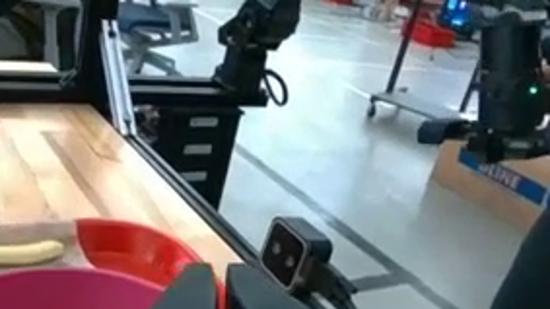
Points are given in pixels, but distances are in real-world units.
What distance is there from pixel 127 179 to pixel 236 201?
1.823m

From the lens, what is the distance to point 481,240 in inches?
103.15

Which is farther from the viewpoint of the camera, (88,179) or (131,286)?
(88,179)

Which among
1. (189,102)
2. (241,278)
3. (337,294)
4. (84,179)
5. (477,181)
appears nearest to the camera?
(241,278)

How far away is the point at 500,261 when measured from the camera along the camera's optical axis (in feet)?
8.163

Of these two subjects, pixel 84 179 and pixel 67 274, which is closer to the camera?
pixel 67 274

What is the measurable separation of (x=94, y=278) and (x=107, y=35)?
52.5 centimetres

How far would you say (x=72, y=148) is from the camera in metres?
0.670

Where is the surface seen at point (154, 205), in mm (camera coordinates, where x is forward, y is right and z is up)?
(592, -116, -48)

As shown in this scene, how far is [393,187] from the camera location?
116.49 inches

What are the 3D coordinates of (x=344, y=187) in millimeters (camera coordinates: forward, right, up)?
(2826, 292, -146)

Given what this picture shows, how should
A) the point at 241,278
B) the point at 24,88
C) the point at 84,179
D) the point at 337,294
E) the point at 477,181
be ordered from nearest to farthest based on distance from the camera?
1. the point at 241,278
2. the point at 337,294
3. the point at 84,179
4. the point at 24,88
5. the point at 477,181

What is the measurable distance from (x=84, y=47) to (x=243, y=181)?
1.865 m

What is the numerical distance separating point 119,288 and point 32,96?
0.531m

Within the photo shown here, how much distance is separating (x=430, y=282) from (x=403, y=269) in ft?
0.320

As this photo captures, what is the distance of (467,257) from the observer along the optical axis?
95.97 inches

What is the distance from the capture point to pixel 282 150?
3084 mm

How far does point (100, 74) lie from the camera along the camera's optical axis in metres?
0.794

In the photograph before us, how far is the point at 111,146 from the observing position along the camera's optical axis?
0.701m

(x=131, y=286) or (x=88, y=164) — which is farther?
(x=88, y=164)

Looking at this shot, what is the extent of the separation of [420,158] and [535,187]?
757 mm

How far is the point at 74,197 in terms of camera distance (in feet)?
1.857

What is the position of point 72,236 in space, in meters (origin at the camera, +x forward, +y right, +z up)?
(0.462, -0.154, -0.062)
